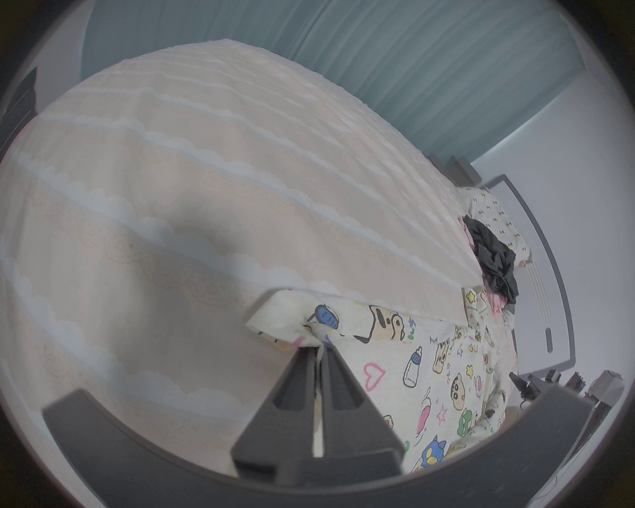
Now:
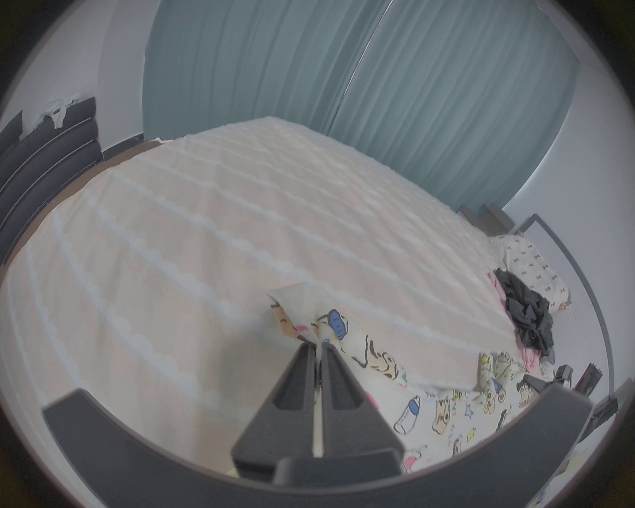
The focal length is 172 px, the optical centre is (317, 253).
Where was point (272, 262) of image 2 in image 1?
[222, 164]
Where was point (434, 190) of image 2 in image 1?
[405, 133]
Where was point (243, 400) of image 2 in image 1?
[196, 385]
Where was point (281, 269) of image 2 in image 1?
[237, 172]
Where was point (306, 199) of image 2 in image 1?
[269, 104]
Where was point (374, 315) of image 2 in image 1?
[366, 238]
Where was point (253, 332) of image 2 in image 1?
[195, 265]
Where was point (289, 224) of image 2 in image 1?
[248, 124]
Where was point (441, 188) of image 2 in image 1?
[412, 131]
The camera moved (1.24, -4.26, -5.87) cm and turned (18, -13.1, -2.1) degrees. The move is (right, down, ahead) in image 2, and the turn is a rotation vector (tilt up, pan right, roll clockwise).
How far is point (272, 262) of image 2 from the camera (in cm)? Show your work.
In image 1: (222, 164)
Lens distortion: too large to triangulate
Depth by eye ≈ 20.8 cm
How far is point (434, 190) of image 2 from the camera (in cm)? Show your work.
In image 1: (405, 133)
Lens distortion: too large to triangulate
Depth by eye ≈ 112.7 cm
